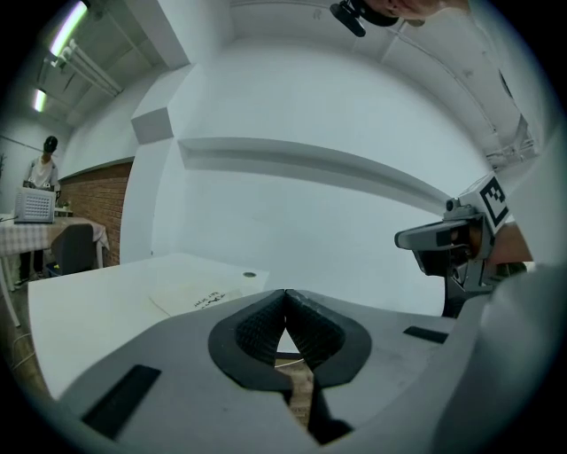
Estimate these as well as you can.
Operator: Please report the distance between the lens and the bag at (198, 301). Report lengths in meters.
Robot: That's 0.330 m.
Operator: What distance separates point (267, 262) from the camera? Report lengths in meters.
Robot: Close to 0.823 m.
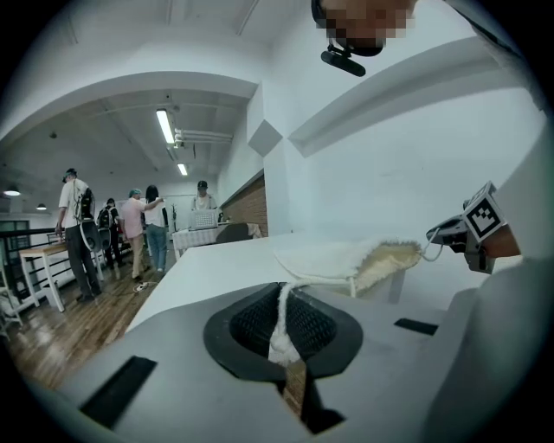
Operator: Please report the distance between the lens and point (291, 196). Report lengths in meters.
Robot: That's 0.920 m.
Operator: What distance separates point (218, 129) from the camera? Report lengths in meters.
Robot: Close to 2.826 m.
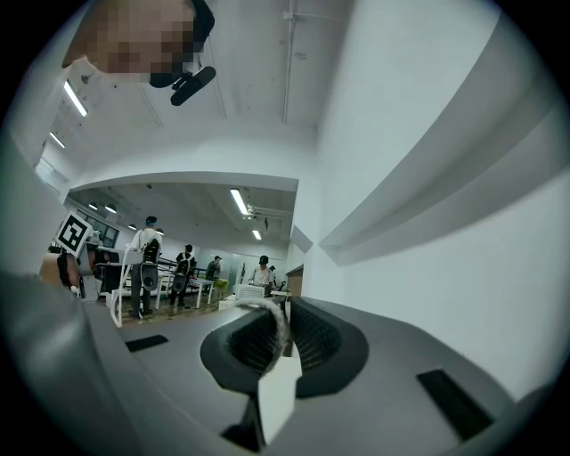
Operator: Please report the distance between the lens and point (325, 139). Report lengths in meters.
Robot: That's 1.071 m.
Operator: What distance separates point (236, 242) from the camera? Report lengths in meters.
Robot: Close to 6.301 m.
